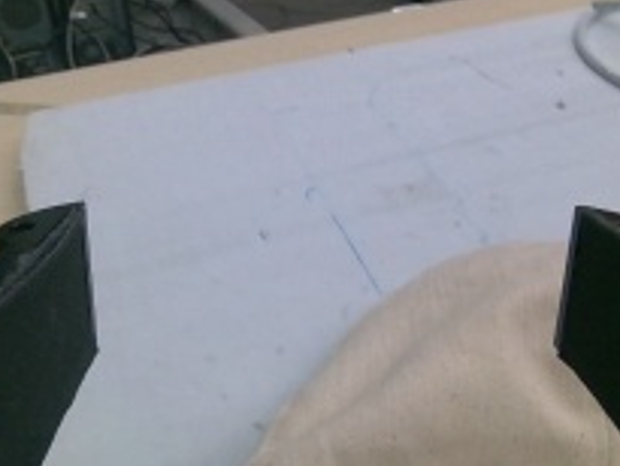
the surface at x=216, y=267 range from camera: 27 centimetres.
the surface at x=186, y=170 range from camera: 31 centimetres.
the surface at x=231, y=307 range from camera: 25 centimetres.
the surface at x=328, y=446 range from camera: 16 centimetres.
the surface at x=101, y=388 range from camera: 23 centimetres.
